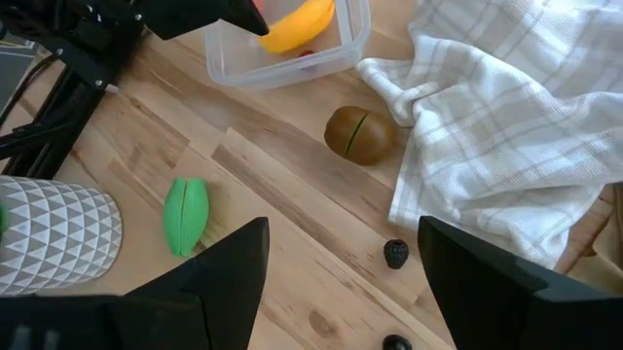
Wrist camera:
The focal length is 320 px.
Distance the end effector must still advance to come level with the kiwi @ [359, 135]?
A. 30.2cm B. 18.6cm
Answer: B
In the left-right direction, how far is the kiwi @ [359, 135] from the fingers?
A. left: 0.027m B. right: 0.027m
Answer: B
